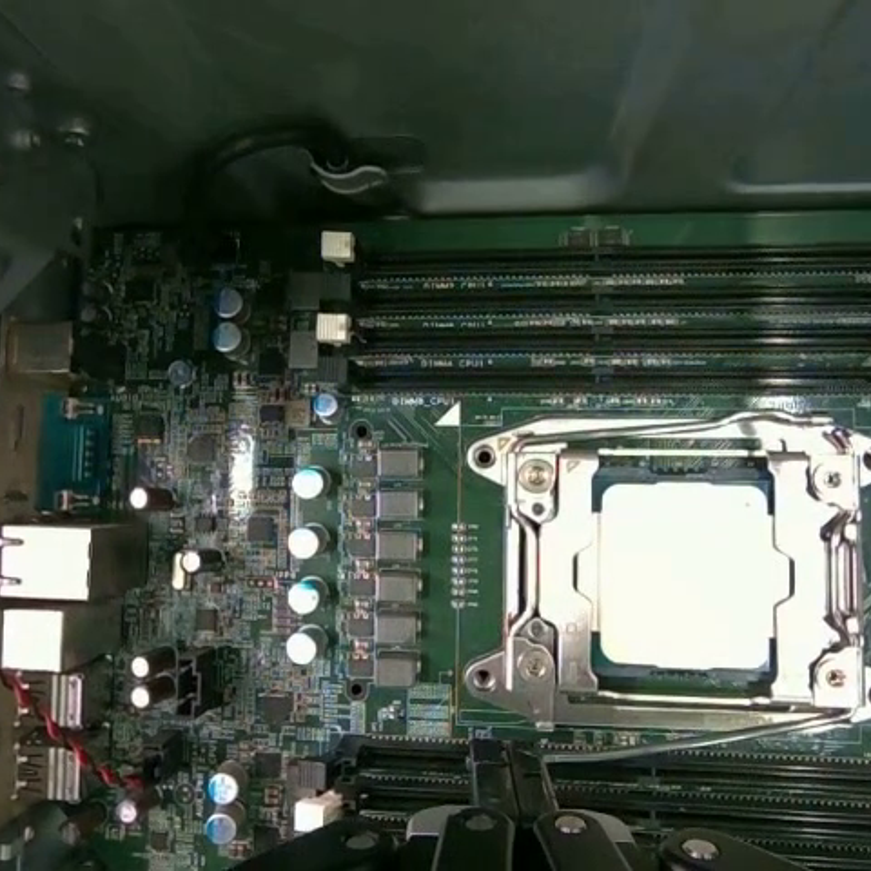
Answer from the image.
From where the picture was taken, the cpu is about 7 in away.
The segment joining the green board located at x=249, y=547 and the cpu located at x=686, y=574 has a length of 4 in.
